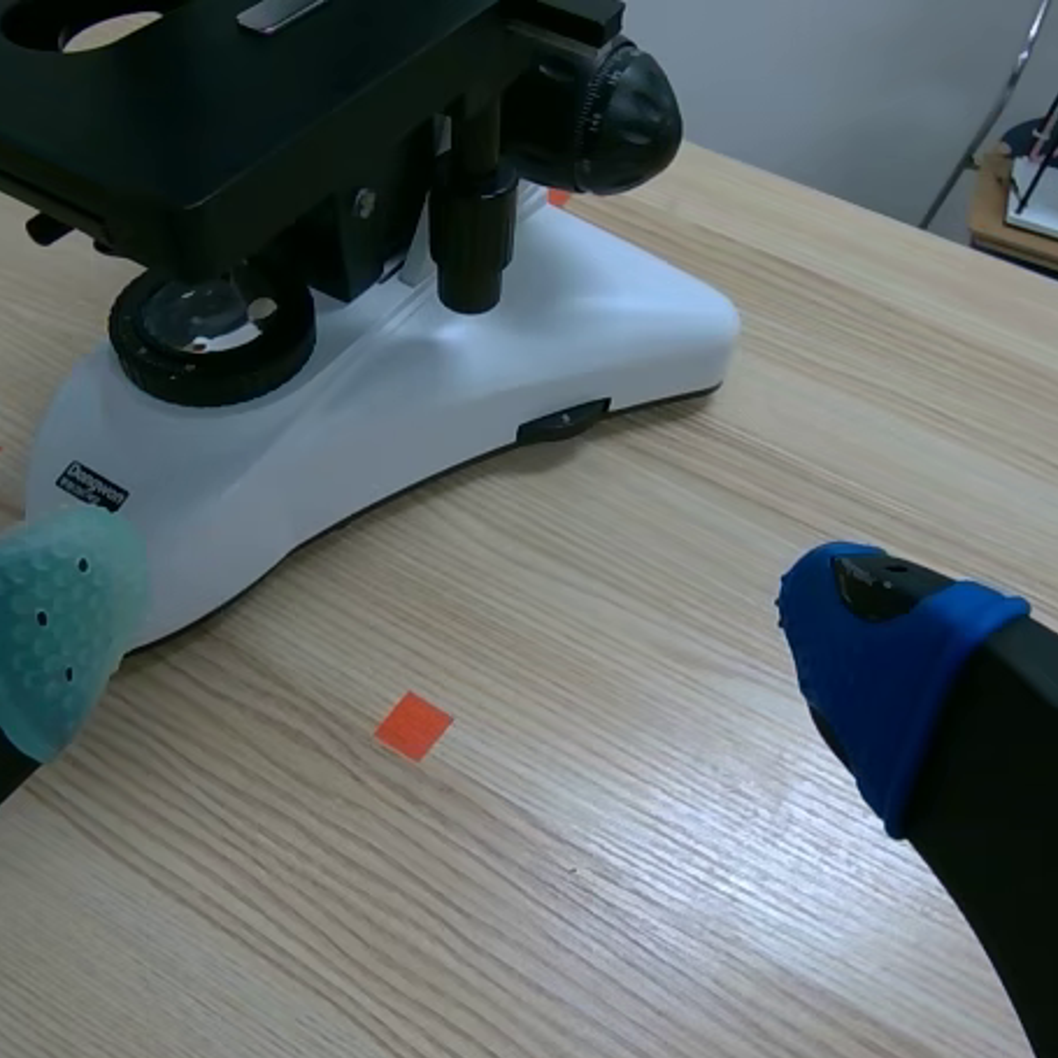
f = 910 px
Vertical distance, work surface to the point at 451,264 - 94 millimeters.
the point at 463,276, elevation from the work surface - 89 millimeters.
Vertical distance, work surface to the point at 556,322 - 54 millimeters.
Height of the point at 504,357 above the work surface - 53 millimeters.
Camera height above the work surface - 288 millimeters.
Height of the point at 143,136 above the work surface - 186 millimeters.
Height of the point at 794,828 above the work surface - 0 millimeters.
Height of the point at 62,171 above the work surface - 184 millimeters.
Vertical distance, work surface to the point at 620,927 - 0 millimeters.
